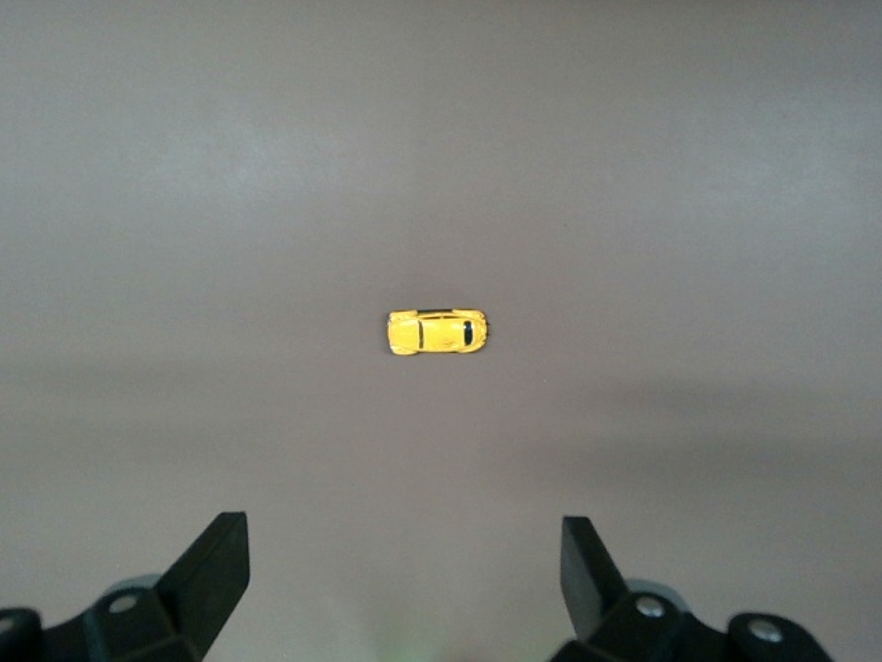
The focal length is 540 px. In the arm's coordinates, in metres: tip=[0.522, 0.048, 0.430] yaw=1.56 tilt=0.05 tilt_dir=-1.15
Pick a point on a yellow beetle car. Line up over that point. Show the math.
Yellow beetle car: pixel (448, 330)
Where the gripper would land: (448, 337)
Error right in the picture ≈ 0.000 m
Error up in the picture ≈ 0.008 m
Picture right, in the arm's axes = (cos(yaw), sin(yaw)) = (cos(1.56), sin(1.56)) = (0.011, 1.000)
Picture up, in the arm's axes = (-sin(yaw), cos(yaw)) = (-1.000, 0.011)
Move = error right × picture right + error up × picture up = 0.000 × (0.011, 1.000) + 0.008 × (-1.000, 0.011) = (-0.008, 0.000) m
Target = tip + move = (0.522, 0.048) + (-0.008, 0.000) = (0.514, 0.048) m
Length of the move = √((-0.008)² + 0.000²) = 0.008 m
Lined up before the move (within 0.02 m)? 0.008 < 0.02, so yes
